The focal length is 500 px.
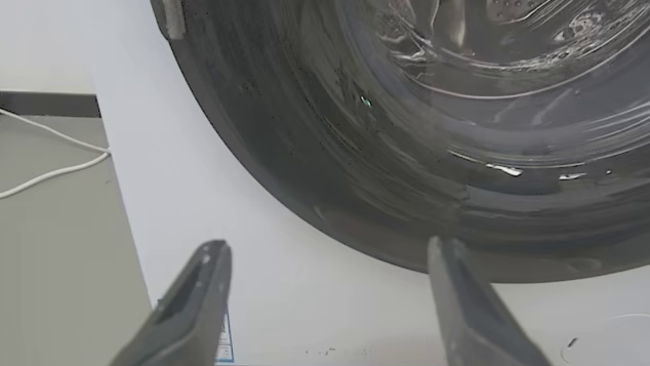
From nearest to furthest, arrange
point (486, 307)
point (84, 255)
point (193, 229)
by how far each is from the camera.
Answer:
point (486, 307)
point (193, 229)
point (84, 255)

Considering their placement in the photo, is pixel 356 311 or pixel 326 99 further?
pixel 356 311

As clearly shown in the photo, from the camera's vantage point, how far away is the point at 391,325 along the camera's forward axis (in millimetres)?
537

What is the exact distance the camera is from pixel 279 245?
1.507ft

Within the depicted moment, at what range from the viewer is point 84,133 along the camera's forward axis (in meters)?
1.059

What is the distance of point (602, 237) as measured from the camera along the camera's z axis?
0.394 m

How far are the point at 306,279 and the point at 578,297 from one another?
285 millimetres

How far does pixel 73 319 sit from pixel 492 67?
61.6cm

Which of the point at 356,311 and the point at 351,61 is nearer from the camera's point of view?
the point at 351,61

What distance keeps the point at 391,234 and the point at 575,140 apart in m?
0.162

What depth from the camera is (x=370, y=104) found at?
36.4 cm

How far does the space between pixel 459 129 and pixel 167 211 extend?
9.93 inches

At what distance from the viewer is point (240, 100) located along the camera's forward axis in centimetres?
33.4

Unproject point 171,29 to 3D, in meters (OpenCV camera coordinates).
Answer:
(-0.088, -0.088, 0.298)

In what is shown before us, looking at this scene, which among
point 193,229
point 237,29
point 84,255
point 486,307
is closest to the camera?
point 486,307

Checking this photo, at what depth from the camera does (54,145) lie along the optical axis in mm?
1023

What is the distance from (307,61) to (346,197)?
0.351ft

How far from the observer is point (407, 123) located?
14.85 inches

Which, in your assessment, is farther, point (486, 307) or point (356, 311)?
point (356, 311)

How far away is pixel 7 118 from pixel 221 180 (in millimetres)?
917

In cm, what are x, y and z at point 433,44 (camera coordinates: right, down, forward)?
(8.1, -10.4, 38.3)

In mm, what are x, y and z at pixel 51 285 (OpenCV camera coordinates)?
(-396, 149, 728)

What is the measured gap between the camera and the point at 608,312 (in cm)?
52.0
